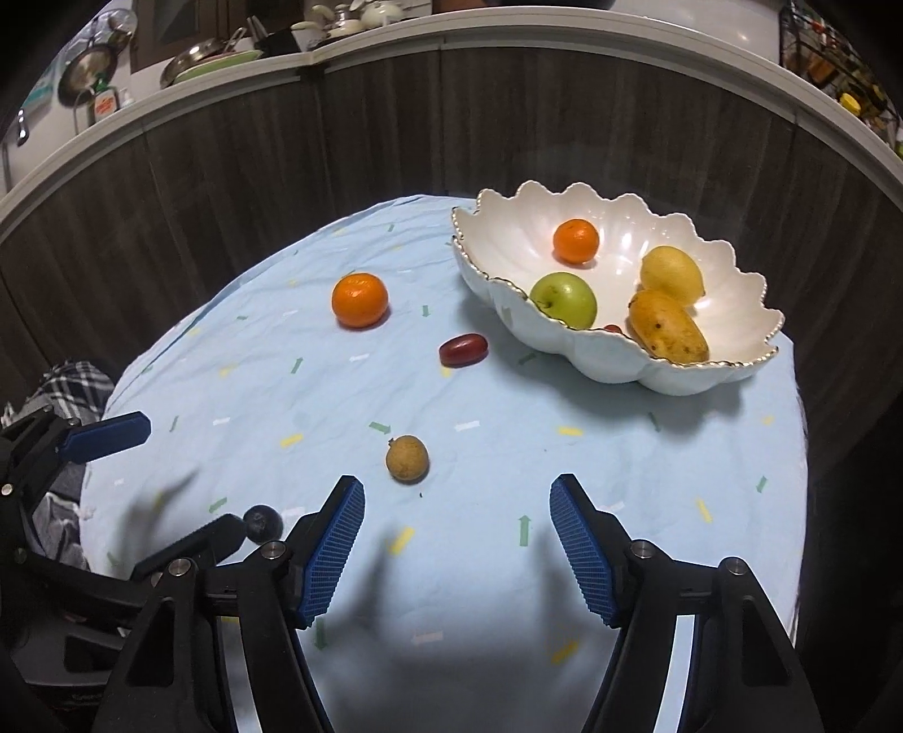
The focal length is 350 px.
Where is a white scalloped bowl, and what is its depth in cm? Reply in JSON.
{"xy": [503, 243], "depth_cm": 30.6}
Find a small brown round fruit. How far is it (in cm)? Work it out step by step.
Position in the image: (406, 459)
Edge pixels: (407, 435), (407, 482)
Size in the image = 482 - 435 = 47 px
Physical size: about 2.4 cm
Distance from the camera = focal length * physical size / size in the image = 350 * 2.4 / 47 = 17.9 cm
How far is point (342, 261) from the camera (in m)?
0.333
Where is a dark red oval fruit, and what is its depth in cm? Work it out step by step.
Position in the image: (465, 349)
Edge pixels: (439, 357), (488, 343)
Size in the image = sqrt((488 - 439)^2 + (357 - 343)^2) = 51 px
Physical size: about 3.4 cm
Distance from the camera = focal length * physical size / size in the image = 350 * 3.4 / 51 = 23.3 cm
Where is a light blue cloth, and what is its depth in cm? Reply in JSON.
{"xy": [468, 630], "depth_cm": 12.7}
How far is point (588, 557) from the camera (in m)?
0.079
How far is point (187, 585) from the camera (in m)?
0.055
